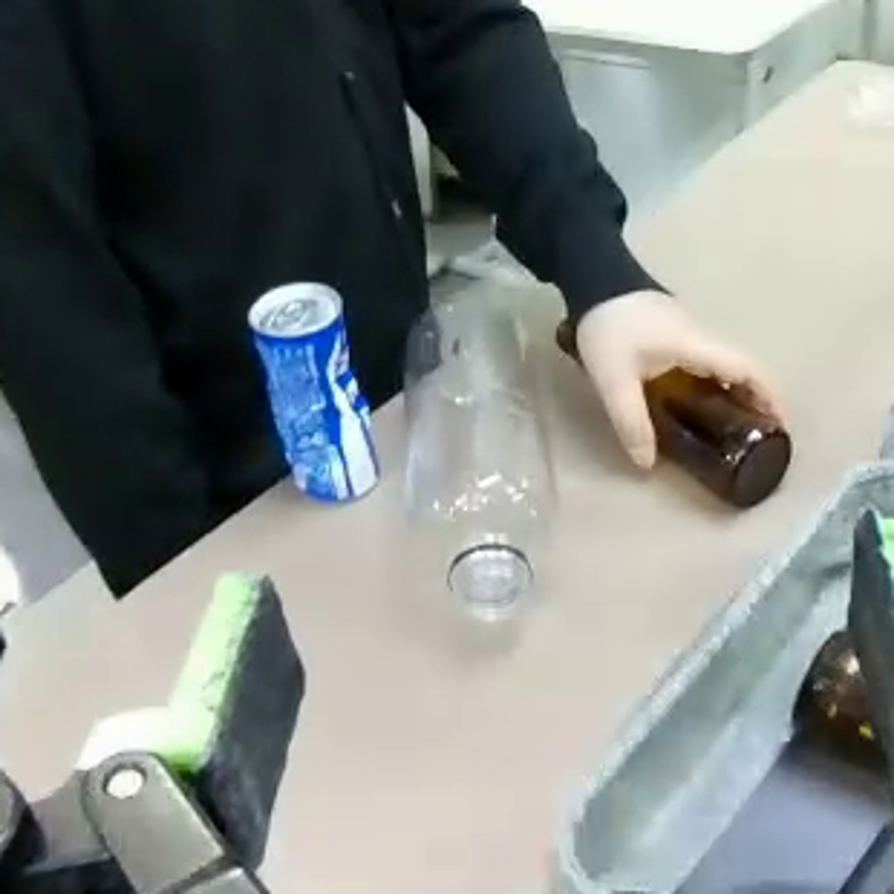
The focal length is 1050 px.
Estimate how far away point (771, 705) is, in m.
0.456
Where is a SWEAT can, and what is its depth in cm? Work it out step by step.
Position in the image: (318, 410)
Endpoints: (289, 287), (342, 500)
Span in the image = √((342 - 289)² + (500 - 287)²) = 219 px
Physical span ≈ 13.2 cm
Distance from the camera = focal length · physical span / span in the image = 1050 · 13.2 / 219 = 63.3 cm
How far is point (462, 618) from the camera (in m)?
0.532
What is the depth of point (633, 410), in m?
0.607
